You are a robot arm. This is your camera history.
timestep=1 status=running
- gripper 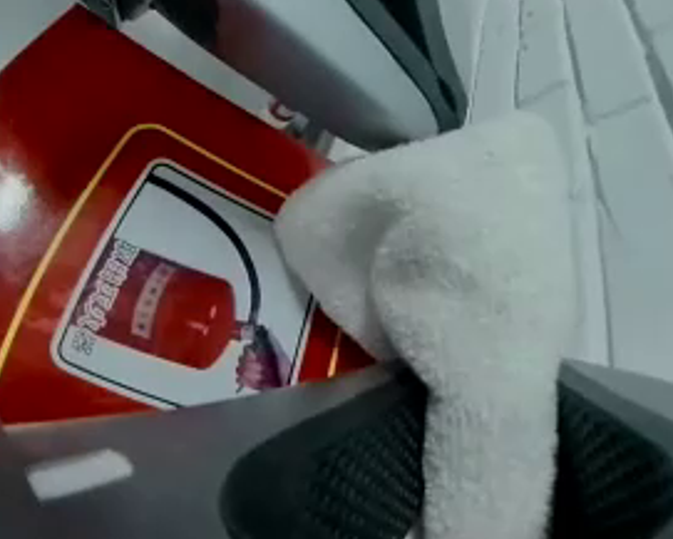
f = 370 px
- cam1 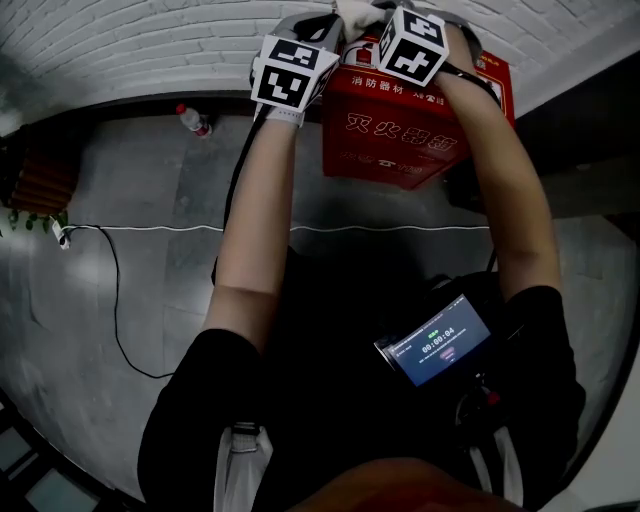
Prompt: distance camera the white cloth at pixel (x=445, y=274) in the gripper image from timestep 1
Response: About 8.5 centimetres.

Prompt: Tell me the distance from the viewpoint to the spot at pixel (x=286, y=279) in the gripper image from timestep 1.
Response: About 11.6 centimetres.

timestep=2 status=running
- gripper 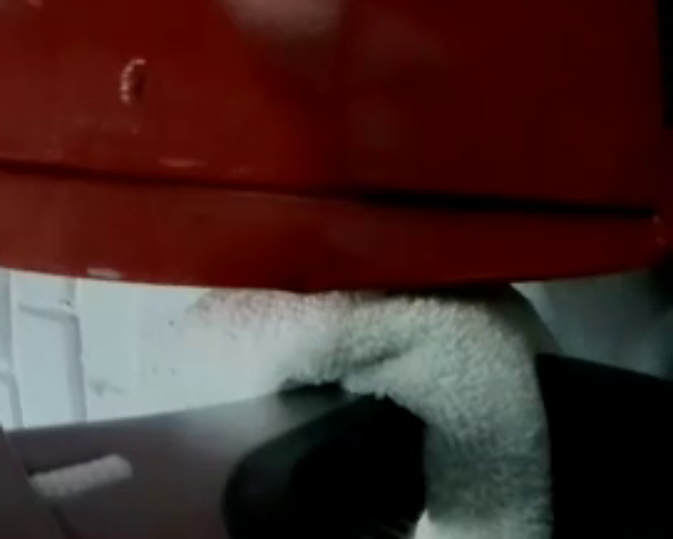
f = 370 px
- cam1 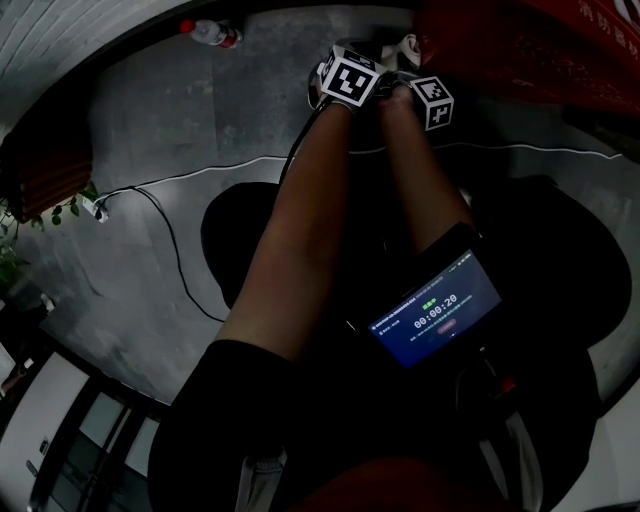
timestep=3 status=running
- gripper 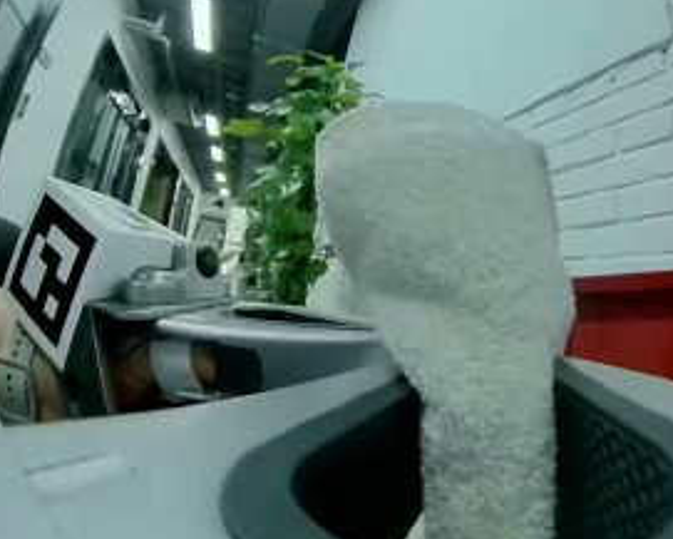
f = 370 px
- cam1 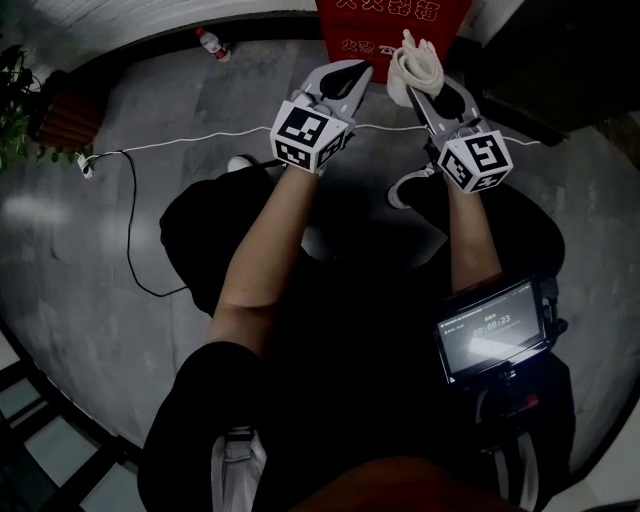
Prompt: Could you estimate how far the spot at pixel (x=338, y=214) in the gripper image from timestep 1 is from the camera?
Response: About 10.9 centimetres.

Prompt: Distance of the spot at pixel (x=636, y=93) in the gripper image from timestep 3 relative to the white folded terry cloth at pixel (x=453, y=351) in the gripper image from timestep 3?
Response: About 67.8 centimetres.

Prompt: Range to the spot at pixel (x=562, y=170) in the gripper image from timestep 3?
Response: About 64.0 centimetres.

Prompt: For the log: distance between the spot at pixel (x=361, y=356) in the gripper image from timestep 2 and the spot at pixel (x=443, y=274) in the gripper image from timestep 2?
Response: About 2.8 centimetres.

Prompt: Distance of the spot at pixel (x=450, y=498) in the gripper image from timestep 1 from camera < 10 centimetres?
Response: Yep.

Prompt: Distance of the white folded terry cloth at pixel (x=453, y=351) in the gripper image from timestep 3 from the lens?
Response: About 8.7 centimetres.

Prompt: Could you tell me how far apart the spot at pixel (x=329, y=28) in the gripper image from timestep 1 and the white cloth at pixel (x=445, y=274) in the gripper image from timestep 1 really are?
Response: About 5.8 centimetres.

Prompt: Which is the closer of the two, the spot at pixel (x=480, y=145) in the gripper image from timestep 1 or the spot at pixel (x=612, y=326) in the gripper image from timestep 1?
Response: The spot at pixel (x=480, y=145) in the gripper image from timestep 1.

